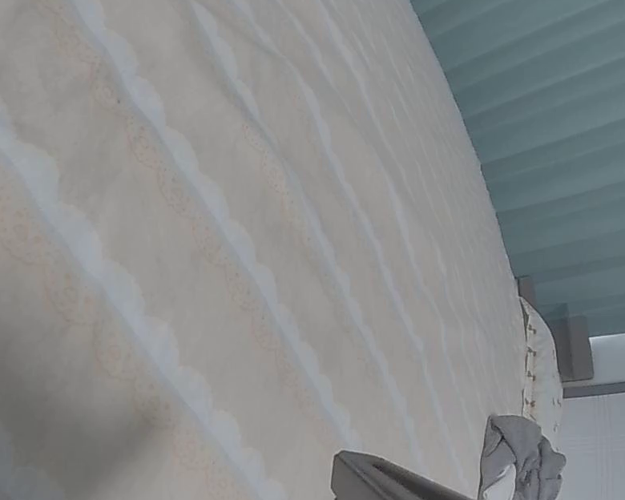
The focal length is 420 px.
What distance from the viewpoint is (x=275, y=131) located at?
0.274 meters

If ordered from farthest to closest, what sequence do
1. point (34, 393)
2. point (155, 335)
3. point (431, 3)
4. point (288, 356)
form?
point (431, 3)
point (288, 356)
point (155, 335)
point (34, 393)

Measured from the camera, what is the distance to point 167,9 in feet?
0.671

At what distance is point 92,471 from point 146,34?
20.4cm

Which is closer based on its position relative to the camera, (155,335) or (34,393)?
(34,393)

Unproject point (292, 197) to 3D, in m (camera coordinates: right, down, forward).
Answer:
(-0.012, -0.034, 0.275)

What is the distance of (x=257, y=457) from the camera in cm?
20.0

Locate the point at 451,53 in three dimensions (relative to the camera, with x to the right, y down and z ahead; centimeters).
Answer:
(52.9, -67.4, 146.9)

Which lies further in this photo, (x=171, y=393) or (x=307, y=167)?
(x=307, y=167)

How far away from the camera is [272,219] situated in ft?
0.821

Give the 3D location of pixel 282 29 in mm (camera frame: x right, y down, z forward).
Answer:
(-14, -182, 331)

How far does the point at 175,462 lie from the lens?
0.509ft

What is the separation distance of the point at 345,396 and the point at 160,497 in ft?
0.545

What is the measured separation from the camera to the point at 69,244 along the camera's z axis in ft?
0.435

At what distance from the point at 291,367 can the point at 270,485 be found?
2.59 inches

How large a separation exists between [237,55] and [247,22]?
0.163ft

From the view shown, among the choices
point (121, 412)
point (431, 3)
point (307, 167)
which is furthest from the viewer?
point (431, 3)

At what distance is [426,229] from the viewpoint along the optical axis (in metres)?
0.542

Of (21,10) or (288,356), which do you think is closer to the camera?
(21,10)

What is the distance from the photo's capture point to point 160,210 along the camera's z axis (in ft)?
0.578

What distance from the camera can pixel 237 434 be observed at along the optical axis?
191 millimetres

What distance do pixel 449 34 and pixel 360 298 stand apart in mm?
1423

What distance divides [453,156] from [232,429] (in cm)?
82.1
